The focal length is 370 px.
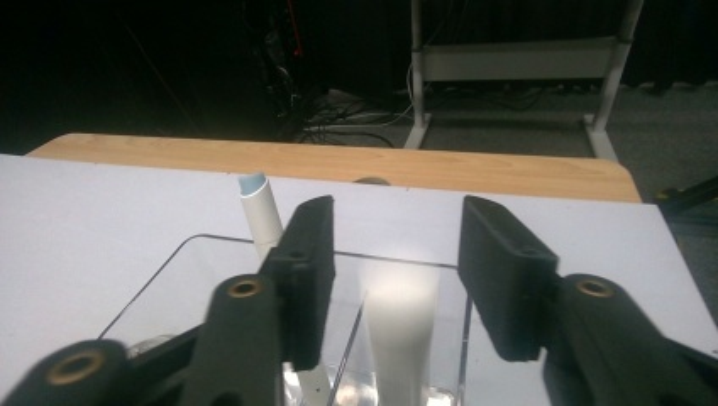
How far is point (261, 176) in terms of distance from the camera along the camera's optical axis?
0.15 metres

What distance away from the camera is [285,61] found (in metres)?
1.92

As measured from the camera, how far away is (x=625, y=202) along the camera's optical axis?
326 mm

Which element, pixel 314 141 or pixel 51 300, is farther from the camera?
pixel 314 141

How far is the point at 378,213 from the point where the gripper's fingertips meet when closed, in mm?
217

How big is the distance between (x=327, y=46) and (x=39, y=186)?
1715 millimetres

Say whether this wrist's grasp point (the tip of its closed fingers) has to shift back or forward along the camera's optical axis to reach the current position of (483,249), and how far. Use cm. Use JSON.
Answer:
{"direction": "back", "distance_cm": 2.7}

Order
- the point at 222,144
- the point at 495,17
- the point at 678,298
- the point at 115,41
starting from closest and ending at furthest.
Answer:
1. the point at 678,298
2. the point at 222,144
3. the point at 115,41
4. the point at 495,17

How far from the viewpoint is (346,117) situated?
6.793 feet

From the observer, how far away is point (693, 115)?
69.50 inches

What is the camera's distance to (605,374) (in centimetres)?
4.9

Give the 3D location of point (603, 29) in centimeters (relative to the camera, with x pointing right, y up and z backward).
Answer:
(98.7, 70.0, -147.3)

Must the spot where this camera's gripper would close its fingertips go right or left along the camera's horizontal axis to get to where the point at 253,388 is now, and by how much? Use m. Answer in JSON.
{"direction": "left", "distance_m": 0.022}

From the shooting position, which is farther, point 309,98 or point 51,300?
point 309,98

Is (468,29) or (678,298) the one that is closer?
(678,298)

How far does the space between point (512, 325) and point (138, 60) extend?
150.5cm

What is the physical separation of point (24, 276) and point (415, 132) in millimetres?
1671

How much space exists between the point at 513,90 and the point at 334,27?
1046 mm

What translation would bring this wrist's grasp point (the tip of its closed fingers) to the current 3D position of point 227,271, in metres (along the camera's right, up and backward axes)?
(-0.068, -0.025, -0.054)

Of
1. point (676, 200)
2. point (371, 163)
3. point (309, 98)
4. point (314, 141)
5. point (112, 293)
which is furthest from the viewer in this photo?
point (309, 98)

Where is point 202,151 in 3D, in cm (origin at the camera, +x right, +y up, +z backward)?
(-21.1, 6.9, -49.5)

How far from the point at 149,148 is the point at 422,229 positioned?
1.390ft

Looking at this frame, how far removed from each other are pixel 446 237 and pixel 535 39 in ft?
5.47

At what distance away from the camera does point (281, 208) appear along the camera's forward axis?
349 mm

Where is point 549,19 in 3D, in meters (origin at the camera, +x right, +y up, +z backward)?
(0.799, 0.770, -1.533)

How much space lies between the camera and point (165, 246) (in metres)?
0.33

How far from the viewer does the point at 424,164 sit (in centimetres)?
40.4
